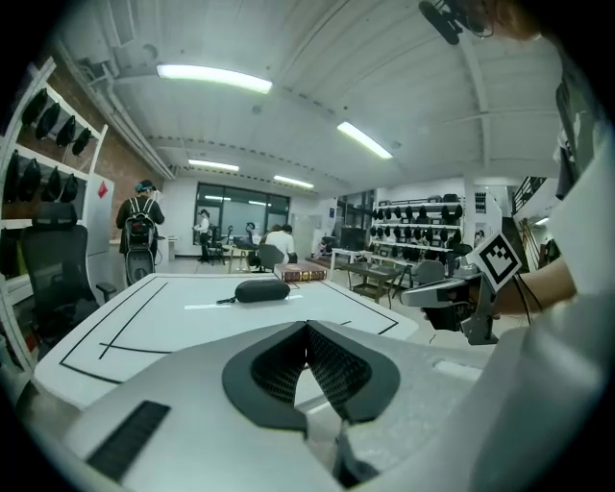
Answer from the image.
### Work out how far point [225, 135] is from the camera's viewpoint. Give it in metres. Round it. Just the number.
2.3

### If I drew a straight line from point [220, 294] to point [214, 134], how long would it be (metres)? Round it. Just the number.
3.5

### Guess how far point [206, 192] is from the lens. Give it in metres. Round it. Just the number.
4.1

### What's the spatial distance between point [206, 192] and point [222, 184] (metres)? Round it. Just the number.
0.6

